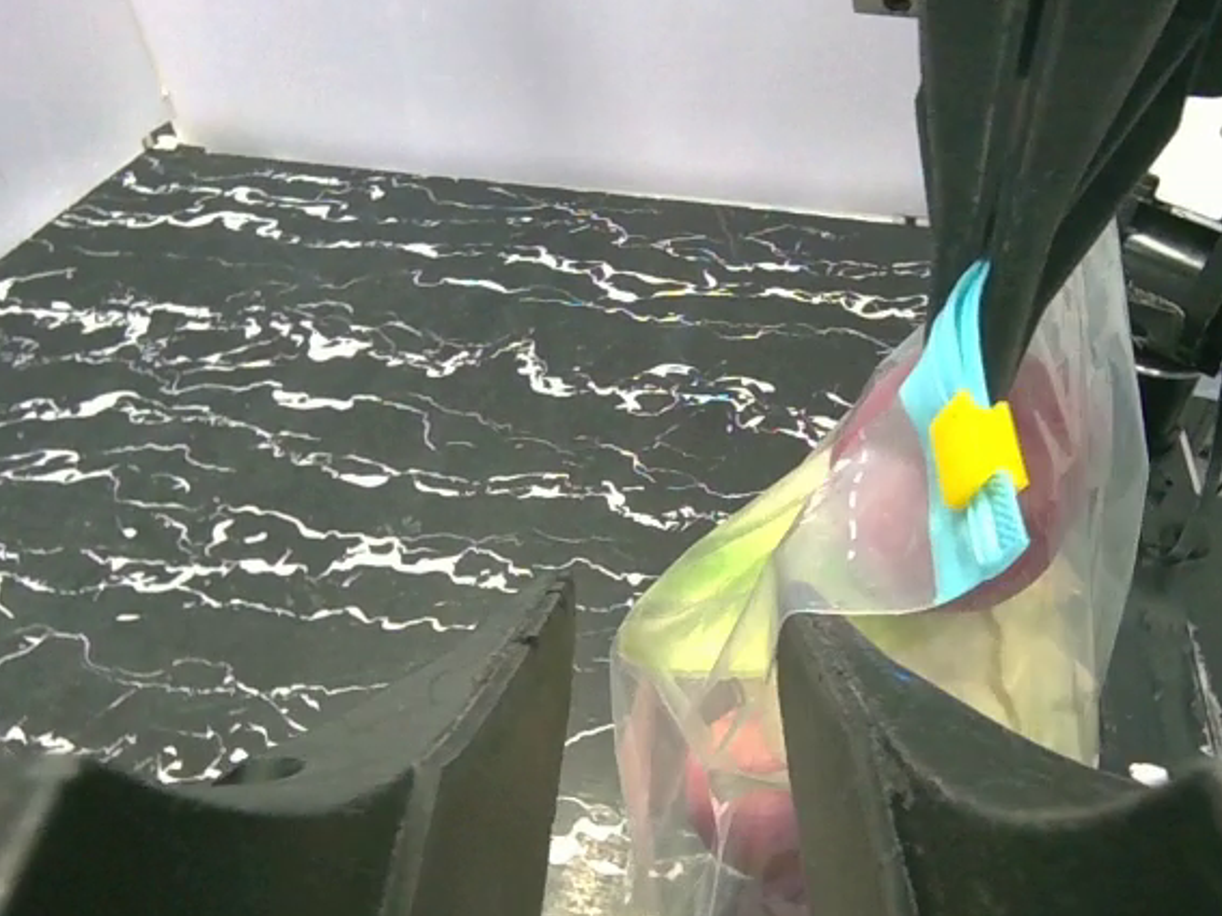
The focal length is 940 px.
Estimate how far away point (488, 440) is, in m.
0.54
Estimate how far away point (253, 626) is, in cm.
44.4
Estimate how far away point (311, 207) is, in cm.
72.9
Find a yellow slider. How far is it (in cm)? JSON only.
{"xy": [973, 434], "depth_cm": 12.5}
